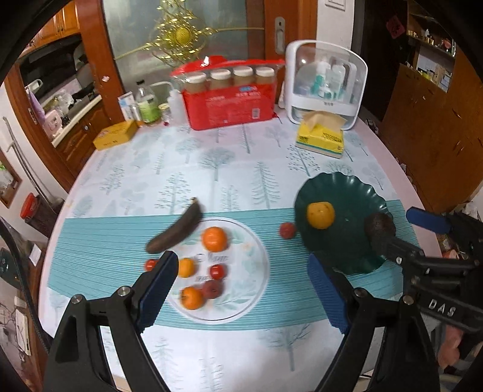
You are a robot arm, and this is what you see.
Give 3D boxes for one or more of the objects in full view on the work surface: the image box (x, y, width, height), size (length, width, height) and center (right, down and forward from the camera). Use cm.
1. dark brown banana: [146, 198, 57, 56], [14.0, 4.4, 2.8], [-12.1, 6.8, 33.7] cm

